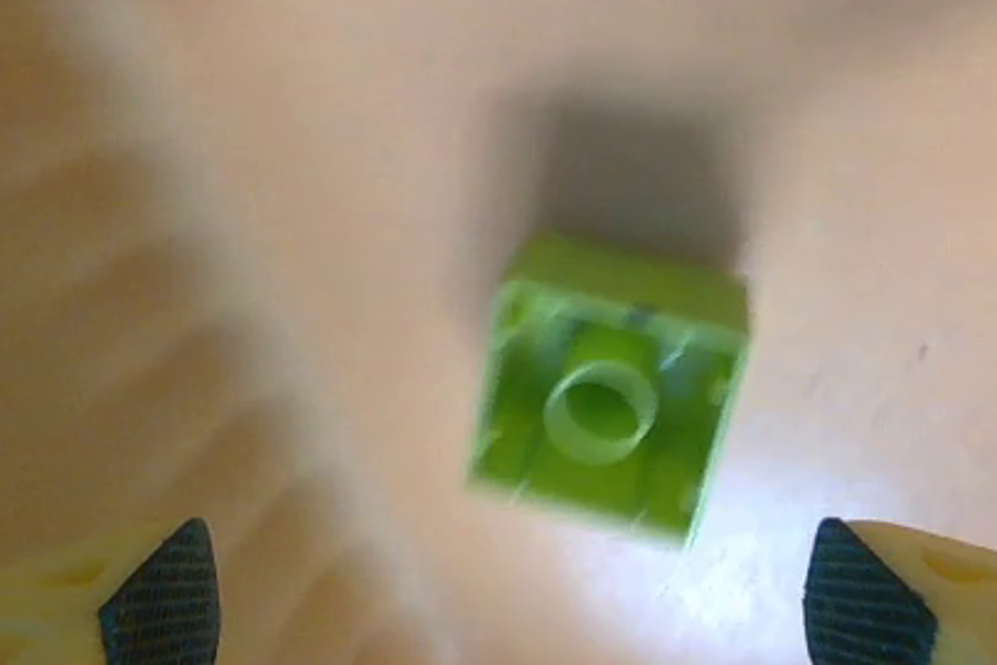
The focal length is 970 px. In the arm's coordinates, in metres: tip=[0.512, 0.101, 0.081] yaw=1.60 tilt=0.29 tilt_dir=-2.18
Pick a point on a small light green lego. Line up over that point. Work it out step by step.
Small light green lego: at (606, 387)
Where the gripper would land: (574, 396)
Gap right in the image ≈ 0.004 m
Gap up in the image ≈ 0.001 m
Image right, in the arm's axes = (cos(yaw), sin(yaw)) = (cos(1.60), sin(1.60)) = (-0.029, 1.000)
Image up, in the arm's axes = (-sin(yaw), cos(yaw)) = (-1.000, -0.029)
Move = gap right * image right + gap up * image up = 0.004 * (-0.029, 1.000) + 0.001 * (-1.000, -0.029) = (-0.001, 0.004) m
New position = tip + move = (0.512, 0.101) + (-0.001, 0.004) = (0.511, 0.105) m
Distance to move = sqrt((-0.001)^2 + 0.004^2) = 0.004 m
Lined up before the move (within 0.02 m)? 0.004 < 0.02, so yes
